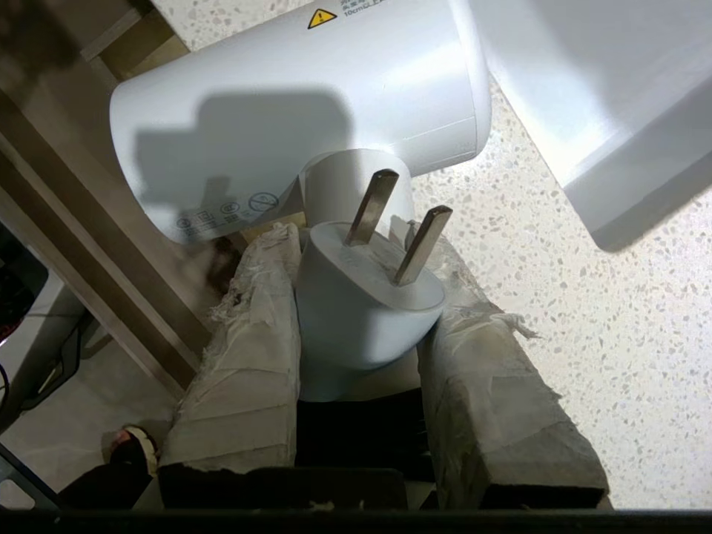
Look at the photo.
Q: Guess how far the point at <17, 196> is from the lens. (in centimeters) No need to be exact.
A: 61 cm
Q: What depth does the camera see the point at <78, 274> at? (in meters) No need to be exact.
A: 0.63 m
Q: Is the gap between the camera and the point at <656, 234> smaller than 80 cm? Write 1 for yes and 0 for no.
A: 1
